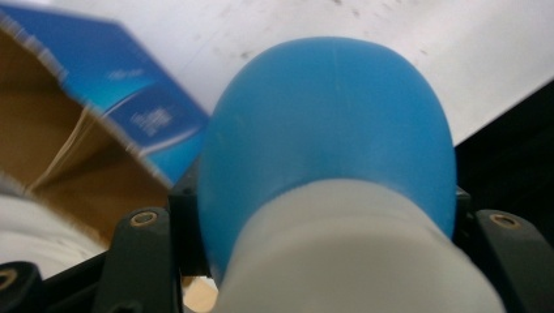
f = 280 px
Q: From the camera's viewpoint, is the surface at x=103, y=41 closer in than the surface at x=171, y=16?
A: yes
Q: Estimate the camera's range to the surface at x=127, y=243. (Unit: inches) Round it. Write numbers in words.
A: three inches
Q: The surface at x=293, y=101: less than 6 inches from camera?
A: yes
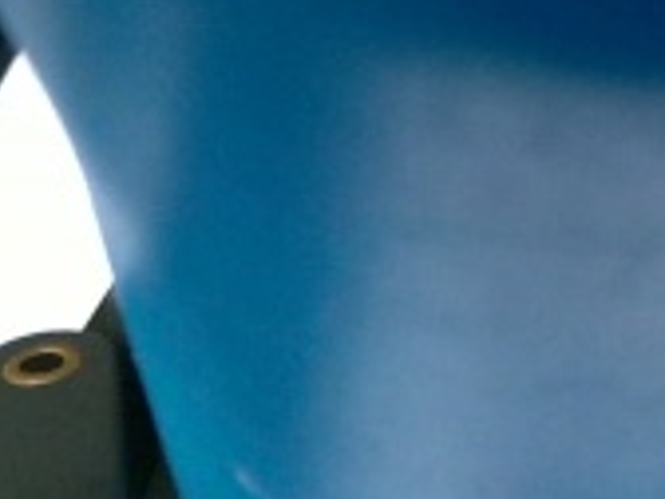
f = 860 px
Q: From the camera's viewpoint, is the surface at x=29, y=219 closer in than the surface at x=417, y=318?
A: no
Q: Estimate the camera's range to the surface at x=243, y=100. (Unit: inches) Round it. Write numbers in words.
A: two inches
Q: The surface at x=397, y=425: less than 3 inches from camera?
A: yes
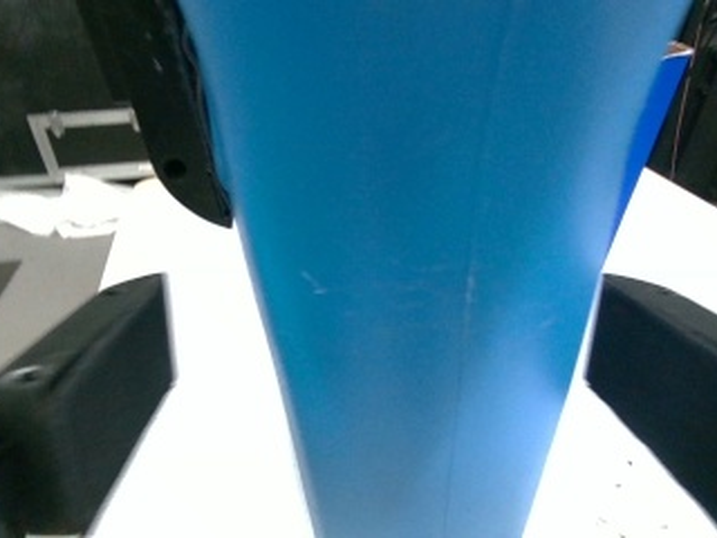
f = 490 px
Q: From the camera's viewpoint, is the surface at x=650, y=509 closer in than the surface at x=263, y=386?
A: yes
Q: Estimate the camera's range to the surface at x=202, y=516. (Unit: inches) Round it. Write numbers in words.
A: nine inches
Q: The surface at x=671, y=400: less than 1 inch from camera?
A: no
